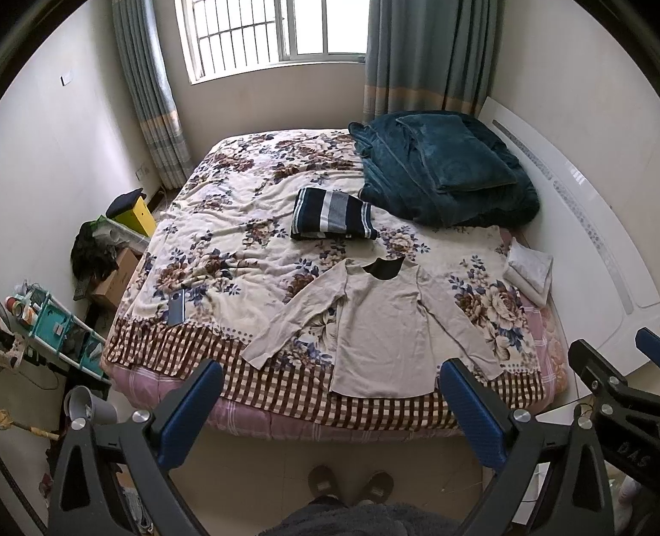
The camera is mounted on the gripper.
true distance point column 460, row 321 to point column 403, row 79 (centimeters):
162.0
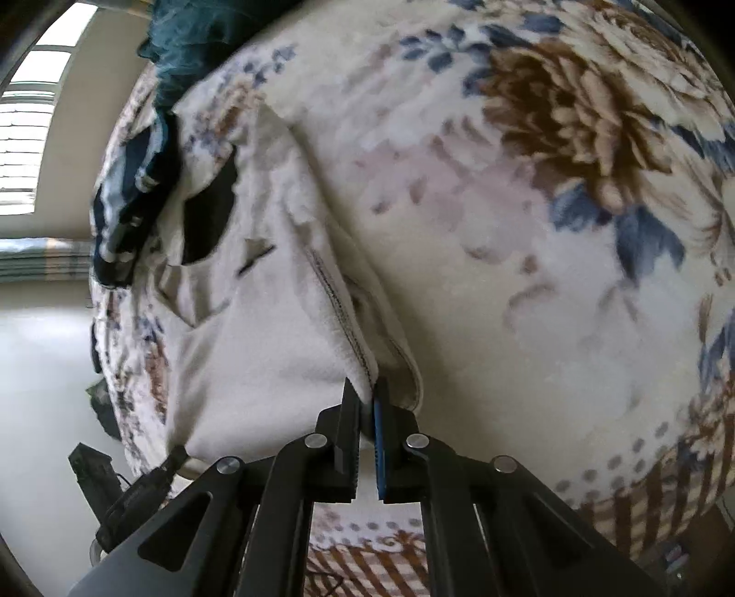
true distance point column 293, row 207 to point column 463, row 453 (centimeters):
21.5
